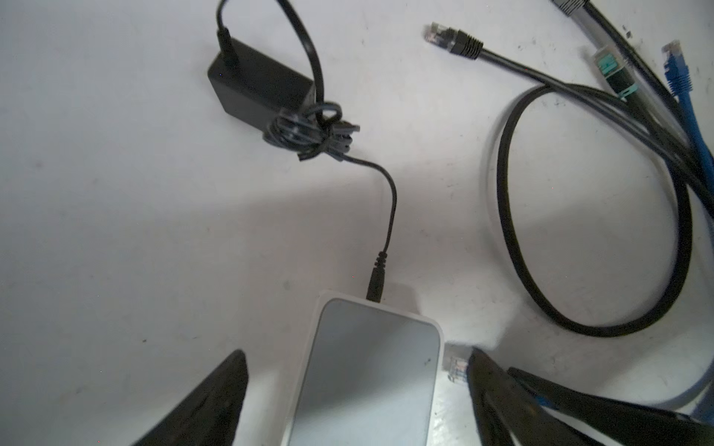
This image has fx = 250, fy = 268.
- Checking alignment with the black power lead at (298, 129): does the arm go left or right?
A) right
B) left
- B
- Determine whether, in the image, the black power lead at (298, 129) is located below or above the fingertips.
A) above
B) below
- A
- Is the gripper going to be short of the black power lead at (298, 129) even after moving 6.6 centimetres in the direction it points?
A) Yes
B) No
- B
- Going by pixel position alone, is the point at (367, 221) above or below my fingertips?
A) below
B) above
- B
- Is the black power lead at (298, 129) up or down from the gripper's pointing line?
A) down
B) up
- B
